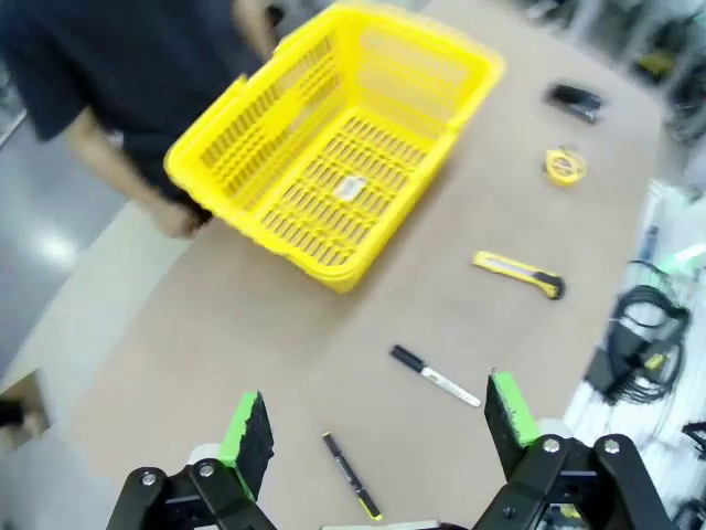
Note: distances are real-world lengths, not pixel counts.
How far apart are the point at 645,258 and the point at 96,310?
1924mm

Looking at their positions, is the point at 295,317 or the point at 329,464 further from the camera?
the point at 295,317

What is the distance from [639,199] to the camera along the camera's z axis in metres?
0.576

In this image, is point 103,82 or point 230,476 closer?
point 230,476

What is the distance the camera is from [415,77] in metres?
0.520

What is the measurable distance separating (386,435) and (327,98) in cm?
49.2

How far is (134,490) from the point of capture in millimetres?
83

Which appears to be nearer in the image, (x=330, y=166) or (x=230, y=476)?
(x=230, y=476)

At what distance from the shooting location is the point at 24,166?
1865 mm

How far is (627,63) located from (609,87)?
1372 mm

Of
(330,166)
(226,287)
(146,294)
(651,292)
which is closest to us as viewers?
(226,287)

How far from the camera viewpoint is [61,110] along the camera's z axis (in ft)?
1.516

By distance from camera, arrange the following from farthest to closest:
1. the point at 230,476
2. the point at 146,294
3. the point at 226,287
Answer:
the point at 146,294
the point at 226,287
the point at 230,476

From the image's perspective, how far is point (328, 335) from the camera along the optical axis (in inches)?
20.71

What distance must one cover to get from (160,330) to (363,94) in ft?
1.591

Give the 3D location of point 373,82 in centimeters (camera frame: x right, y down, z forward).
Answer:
(3.4, -28.9, 57.5)

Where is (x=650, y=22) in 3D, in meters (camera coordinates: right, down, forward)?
(1.402, -1.151, 1.218)

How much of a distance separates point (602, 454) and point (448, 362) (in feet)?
1.435

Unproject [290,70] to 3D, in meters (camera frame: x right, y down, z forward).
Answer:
(-0.081, -0.263, 0.484)

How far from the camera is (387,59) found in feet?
1.718

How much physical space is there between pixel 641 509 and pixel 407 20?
56.2cm

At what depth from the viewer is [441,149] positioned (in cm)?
40.2

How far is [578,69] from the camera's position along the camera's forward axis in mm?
682
